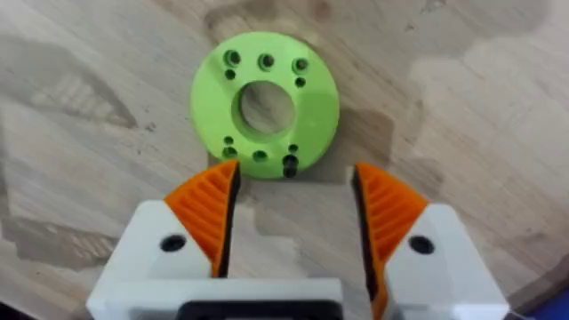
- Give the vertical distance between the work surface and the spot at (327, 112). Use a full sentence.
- Relative to the work surface, the height of the spot at (327, 112) is 0.019 metres.
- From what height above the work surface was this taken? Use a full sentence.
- The lens's height over the work surface is 0.206 metres.
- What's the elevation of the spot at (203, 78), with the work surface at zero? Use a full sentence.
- The spot at (203, 78) is 0.018 metres above the work surface.
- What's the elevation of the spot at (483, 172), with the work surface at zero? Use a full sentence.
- Relative to the work surface, the height of the spot at (483, 172) is 0.000 metres.
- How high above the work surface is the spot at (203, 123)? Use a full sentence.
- The spot at (203, 123) is 0.019 metres above the work surface.
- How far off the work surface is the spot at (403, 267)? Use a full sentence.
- Measured up from the work surface, the spot at (403, 267) is at 0.135 metres.
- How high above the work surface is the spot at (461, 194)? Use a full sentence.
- Measured up from the work surface, the spot at (461, 194) is at 0.000 metres.
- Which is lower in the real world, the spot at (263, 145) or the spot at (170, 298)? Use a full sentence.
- Of the spot at (263, 145) and the spot at (170, 298), the spot at (263, 145) is lower.
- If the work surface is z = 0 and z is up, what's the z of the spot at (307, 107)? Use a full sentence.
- The spot at (307, 107) is 0.019 metres above the work surface.
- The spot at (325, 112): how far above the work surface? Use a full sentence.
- Measured up from the work surface, the spot at (325, 112) is at 0.019 metres.
